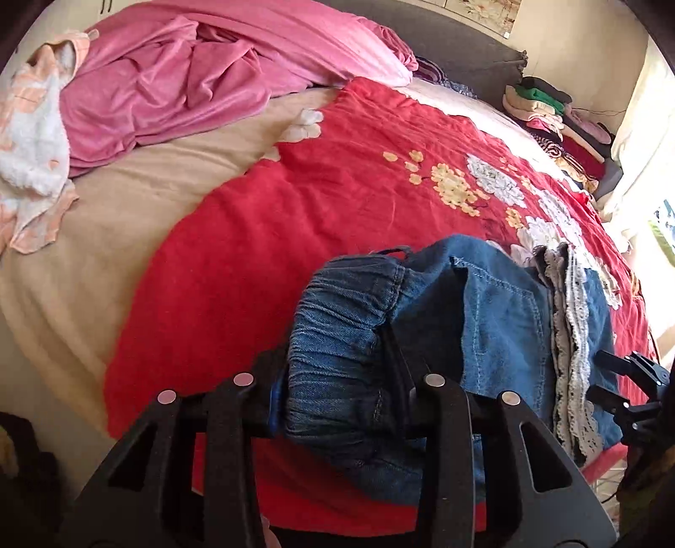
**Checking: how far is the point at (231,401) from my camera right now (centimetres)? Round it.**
Looks like 7 centimetres.

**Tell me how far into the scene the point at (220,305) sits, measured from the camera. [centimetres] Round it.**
13 centimetres from the camera.

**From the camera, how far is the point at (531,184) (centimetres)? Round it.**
Estimated at 38 centimetres.

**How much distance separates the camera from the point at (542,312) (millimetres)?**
I'd estimate 154 millimetres.

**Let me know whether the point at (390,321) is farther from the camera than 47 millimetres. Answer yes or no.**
Yes.

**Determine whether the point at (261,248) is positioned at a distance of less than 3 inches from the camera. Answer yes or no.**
No.

